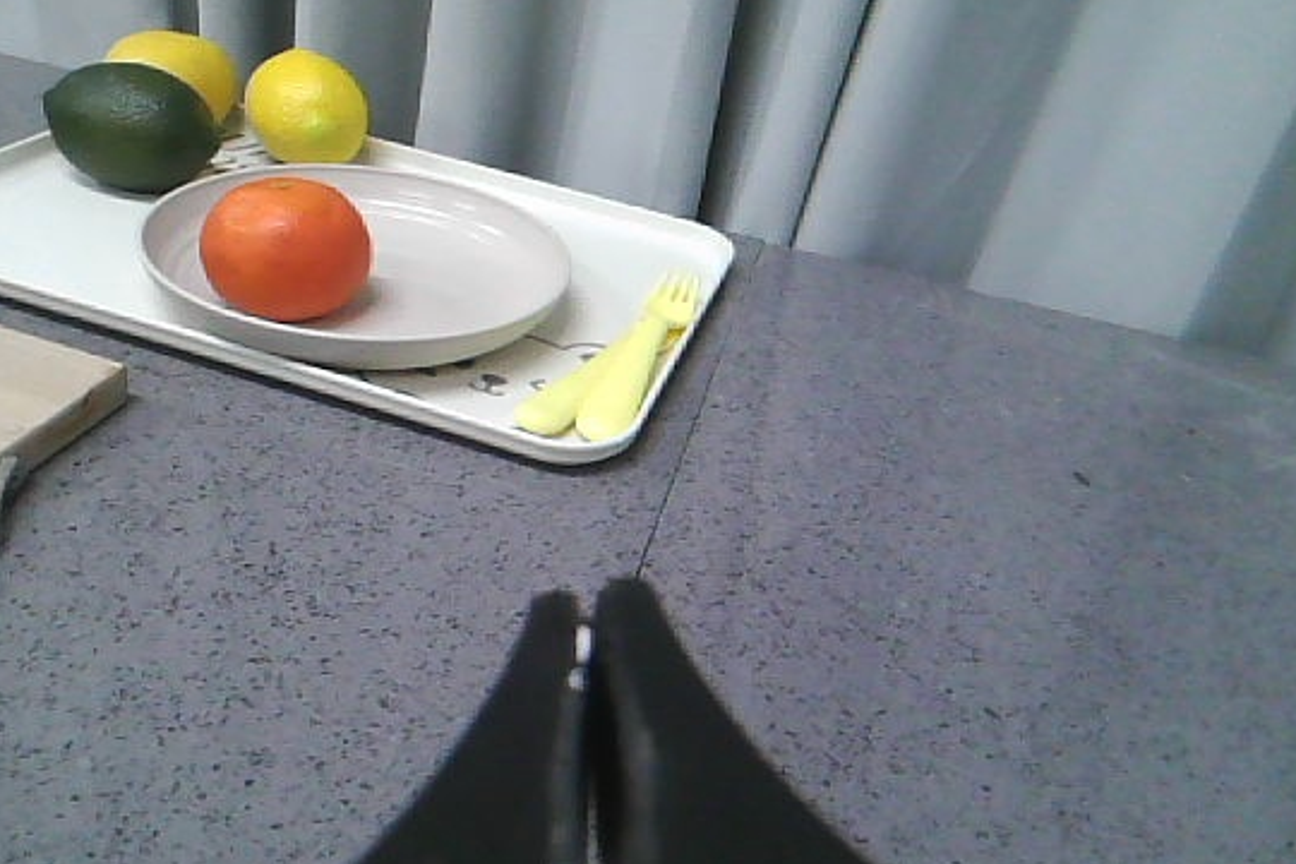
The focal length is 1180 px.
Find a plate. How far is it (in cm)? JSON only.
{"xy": [471, 270], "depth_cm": 61.4}
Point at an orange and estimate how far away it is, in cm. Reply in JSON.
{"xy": [284, 241], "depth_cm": 49.7}
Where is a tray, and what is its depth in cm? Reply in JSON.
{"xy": [10, 224], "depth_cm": 58.7}
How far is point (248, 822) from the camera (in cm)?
30.7
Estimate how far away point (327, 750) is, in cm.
33.1
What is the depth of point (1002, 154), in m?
0.695
